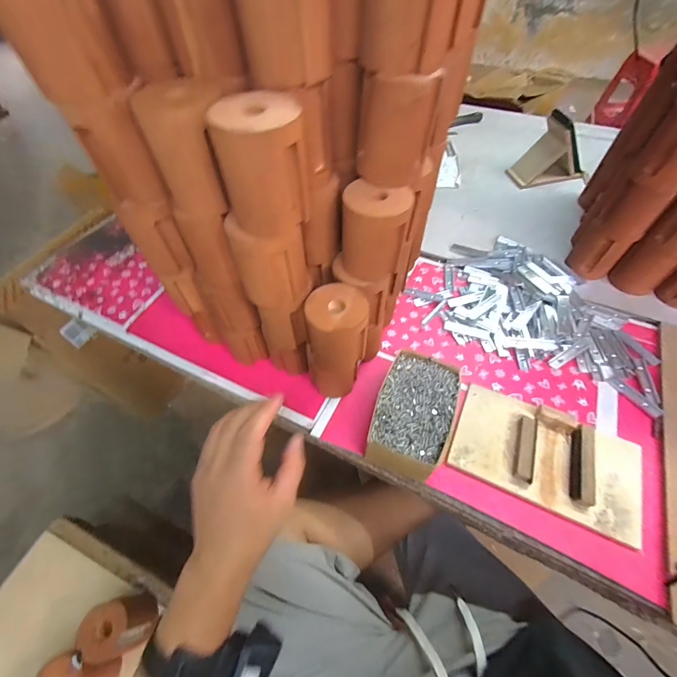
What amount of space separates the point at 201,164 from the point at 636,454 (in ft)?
2.197

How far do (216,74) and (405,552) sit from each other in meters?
0.704

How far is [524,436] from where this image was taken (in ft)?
1.591

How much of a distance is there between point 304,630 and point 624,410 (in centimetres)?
56.4

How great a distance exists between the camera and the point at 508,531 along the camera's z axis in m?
0.432

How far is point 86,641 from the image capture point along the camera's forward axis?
513mm

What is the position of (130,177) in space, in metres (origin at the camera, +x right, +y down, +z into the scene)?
(-0.218, -0.167, 0.345)

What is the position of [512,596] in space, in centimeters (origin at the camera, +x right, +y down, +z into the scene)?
(25.9, 38.4, 49.3)

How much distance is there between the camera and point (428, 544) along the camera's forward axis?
55.0 centimetres

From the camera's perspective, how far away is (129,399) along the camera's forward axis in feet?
3.952

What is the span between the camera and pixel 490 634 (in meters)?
0.428

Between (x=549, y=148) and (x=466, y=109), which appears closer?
(x=549, y=148)

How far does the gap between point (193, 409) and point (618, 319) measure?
51.99 inches

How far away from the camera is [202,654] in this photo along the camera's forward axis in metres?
0.264

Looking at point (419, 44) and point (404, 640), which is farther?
point (404, 640)

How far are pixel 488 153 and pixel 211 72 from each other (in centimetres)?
82.8

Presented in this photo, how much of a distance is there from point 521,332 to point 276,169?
1.672 feet

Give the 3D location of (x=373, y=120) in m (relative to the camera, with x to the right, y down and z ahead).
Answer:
(0.035, -0.219, 0.334)

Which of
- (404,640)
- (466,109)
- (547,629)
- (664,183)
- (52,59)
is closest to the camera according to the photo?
(52,59)

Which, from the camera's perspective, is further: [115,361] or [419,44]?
[115,361]

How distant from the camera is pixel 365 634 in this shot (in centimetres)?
44.4

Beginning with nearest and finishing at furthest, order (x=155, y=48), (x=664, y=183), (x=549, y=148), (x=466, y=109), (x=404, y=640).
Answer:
1. (x=155, y=48)
2. (x=404, y=640)
3. (x=664, y=183)
4. (x=549, y=148)
5. (x=466, y=109)

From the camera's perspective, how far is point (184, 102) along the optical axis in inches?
11.41
